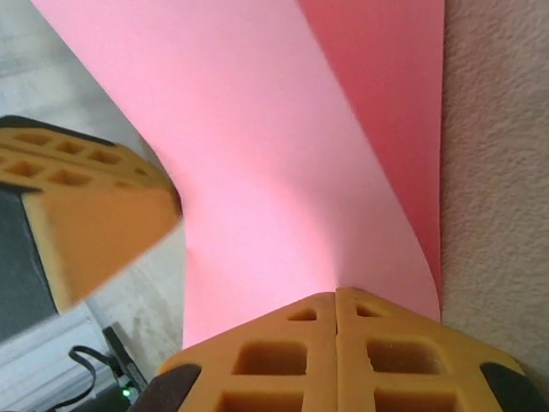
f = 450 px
To face the pink sheet at [227, 45] head-on, the hand should translate 22 millimeters left and 52 millimeters up.
In the gripper's forward direction, the gap from the tips to the pink sheet at [227, 45] measures 15 millimeters.
